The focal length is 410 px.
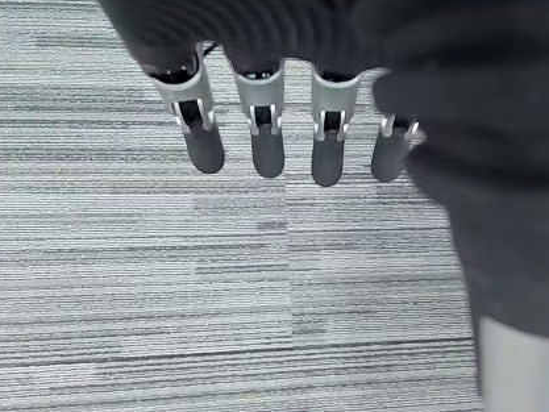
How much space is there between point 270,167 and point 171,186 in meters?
0.405

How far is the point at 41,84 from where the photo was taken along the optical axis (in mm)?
624

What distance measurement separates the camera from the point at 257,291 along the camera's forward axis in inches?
20.74

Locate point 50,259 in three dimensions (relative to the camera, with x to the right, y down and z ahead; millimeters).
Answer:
(-288, 71, 531)

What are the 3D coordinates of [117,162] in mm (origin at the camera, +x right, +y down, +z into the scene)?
(-216, -58, 587)

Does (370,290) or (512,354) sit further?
(370,290)

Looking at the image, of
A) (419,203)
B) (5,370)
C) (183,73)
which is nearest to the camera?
(183,73)

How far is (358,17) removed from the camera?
0.217 feet

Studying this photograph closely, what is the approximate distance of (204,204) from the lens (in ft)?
1.872

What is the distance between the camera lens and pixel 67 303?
0.511 m

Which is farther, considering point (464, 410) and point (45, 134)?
point (45, 134)

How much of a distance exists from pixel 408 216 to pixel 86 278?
17.36 inches

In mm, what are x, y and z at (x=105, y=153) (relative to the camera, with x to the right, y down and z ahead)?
(-233, -70, 591)

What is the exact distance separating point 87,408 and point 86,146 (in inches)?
13.67

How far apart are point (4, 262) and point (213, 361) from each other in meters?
0.296

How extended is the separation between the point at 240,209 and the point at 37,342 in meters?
0.302

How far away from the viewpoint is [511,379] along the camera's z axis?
0.213 ft

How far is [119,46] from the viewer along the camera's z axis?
656mm

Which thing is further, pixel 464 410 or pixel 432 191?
pixel 464 410

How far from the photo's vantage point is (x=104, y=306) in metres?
0.512

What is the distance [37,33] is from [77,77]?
0.317 ft

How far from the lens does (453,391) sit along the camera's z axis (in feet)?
1.616

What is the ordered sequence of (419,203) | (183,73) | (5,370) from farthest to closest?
(419,203)
(5,370)
(183,73)
